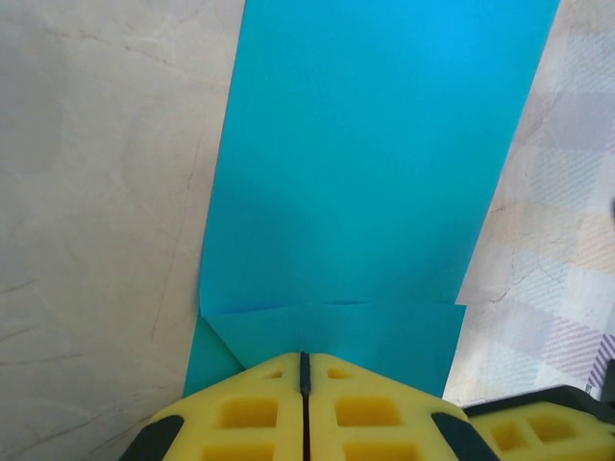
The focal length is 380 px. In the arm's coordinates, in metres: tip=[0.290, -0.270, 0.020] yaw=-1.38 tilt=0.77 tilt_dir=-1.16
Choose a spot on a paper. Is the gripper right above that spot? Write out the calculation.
Paper: pixel (375, 173)
Where the gripper would land: (298, 369)
Offset right in the picture ≈ 0.023 m
Offset up in the picture ≈ 0.047 m
Picture right, in the arm's axes = (cos(yaw), sin(yaw)) = (cos(-1.38), sin(-1.38)) = (0.190, -0.982)
Picture up, in the arm's axes = (-sin(yaw), cos(yaw)) = (0.982, 0.190)
Move = offset right · picture right + offset up · picture up = 0.023 · (0.190, -0.982) + 0.047 · (0.982, 0.190) = (0.051, -0.014) m
New position = tip + move = (0.290, -0.270) + (0.051, -0.014) = (0.341, -0.284) m
Length of the move = √(0.051² + (-0.014)²) = 0.053 m
Lined up (within 0.02 m)? 0.053 ≥ 0.02, so no
